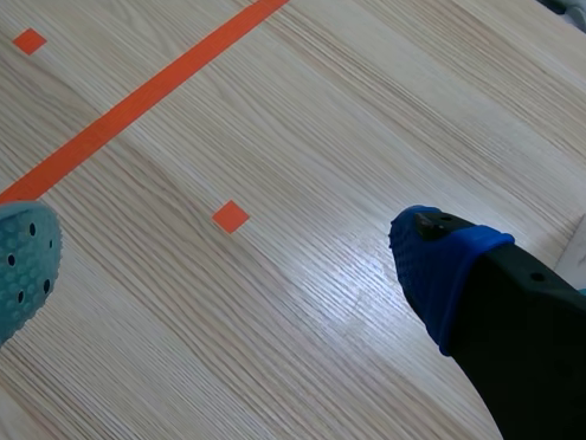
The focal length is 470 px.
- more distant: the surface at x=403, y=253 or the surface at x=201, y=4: The surface at x=201, y=4.
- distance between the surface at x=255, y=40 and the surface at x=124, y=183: 6.7 in.
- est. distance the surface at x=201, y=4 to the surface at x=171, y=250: 8.9 in.
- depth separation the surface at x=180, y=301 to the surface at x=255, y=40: 3.6 in.
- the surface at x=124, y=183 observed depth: 12.7 in.
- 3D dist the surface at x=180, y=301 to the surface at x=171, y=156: 4.2 in.
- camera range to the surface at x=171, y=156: 13.3 in.
